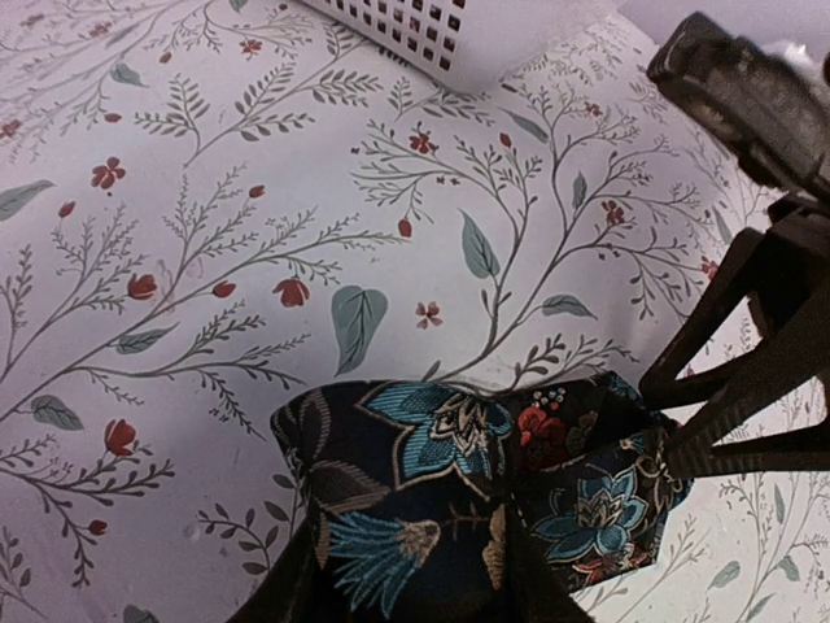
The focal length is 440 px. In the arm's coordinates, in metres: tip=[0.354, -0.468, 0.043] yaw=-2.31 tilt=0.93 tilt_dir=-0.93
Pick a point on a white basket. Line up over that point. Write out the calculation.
White basket: at (464, 42)
Spot straight below the gripper: (412, 529)
Error right in the image ≈ 0.022 m
Error up in the image ≈ 0.191 m
Image right, in the arm's axes = (cos(yaw), sin(yaw)) = (cos(-2.31), sin(-2.31)) = (-0.674, -0.739)
Image up, in the arm's axes = (-sin(yaw), cos(yaw)) = (0.739, -0.674)
Move = error right * image right + error up * image up = 0.022 * (-0.674, -0.739) + 0.191 * (0.739, -0.674) = (0.126, -0.145) m
Target = tip + move = (0.354, -0.468) + (0.126, -0.145) = (0.480, -0.613) m
Length of the move = sqrt(0.126^2 + (-0.145)^2) = 0.192 m
Lined up to begin with (within 0.02 m)? 0.192 >= 0.02, so no
